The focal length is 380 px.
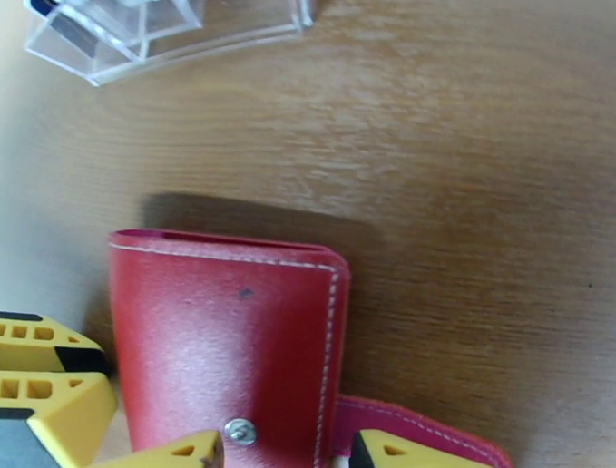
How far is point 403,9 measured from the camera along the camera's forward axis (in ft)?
0.29

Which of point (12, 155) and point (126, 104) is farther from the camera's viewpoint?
point (12, 155)

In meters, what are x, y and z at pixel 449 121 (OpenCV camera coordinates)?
(0.035, -0.028, 0.087)

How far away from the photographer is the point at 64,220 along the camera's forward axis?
14.5 cm

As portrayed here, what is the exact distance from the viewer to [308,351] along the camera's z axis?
91mm

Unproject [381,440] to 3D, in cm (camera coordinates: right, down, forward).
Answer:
(1.7, 4.8, 7.8)

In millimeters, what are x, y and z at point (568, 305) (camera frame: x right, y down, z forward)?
(67, 18, 79)

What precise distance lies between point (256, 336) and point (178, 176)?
0.06 metres

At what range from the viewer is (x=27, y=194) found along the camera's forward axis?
6.25 inches

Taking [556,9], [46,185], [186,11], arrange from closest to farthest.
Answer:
[556,9] → [186,11] → [46,185]

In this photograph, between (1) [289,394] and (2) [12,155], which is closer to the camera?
(1) [289,394]

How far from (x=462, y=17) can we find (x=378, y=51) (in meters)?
0.03

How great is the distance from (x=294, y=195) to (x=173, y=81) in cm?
6.0

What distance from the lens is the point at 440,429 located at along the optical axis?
3.50 inches

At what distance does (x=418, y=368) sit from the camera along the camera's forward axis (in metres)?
0.09

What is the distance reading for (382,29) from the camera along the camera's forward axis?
0.09 m

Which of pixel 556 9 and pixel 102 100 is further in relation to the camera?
pixel 102 100

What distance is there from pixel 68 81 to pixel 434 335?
181mm

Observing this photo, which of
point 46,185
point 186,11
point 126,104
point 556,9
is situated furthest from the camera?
point 46,185

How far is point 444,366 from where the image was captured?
0.300 feet

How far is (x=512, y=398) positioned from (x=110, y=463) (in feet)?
0.33

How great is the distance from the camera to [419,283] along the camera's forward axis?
0.09m

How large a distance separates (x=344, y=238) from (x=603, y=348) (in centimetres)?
8.1
